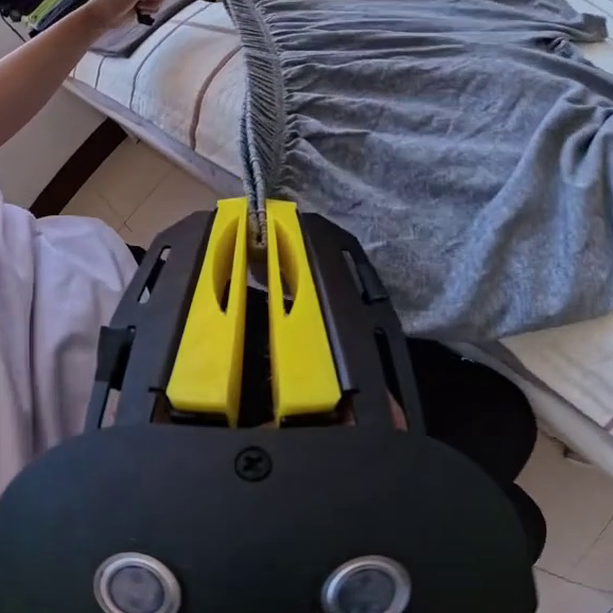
viewer distance to the surface at (206, 199) = 115.3 cm
the surface at (145, 208) camera depth = 121.2 cm
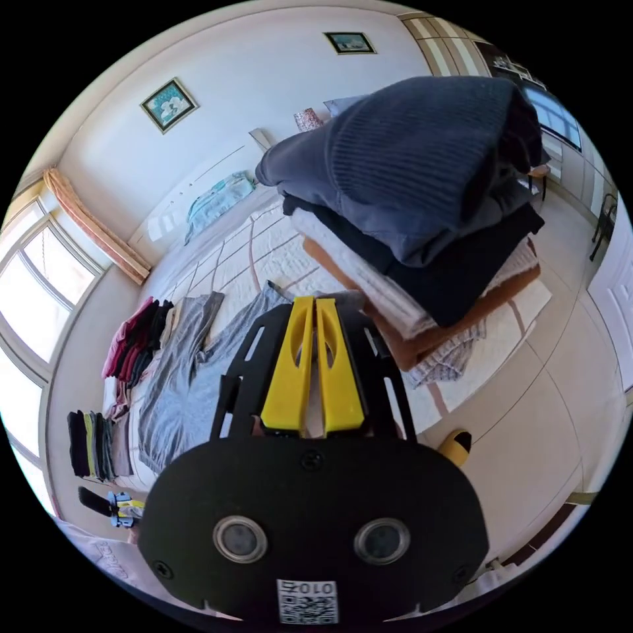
viewer distance to the surface at (287, 282) = 51.5 cm
the surface at (419, 244) camera depth = 9.9 cm
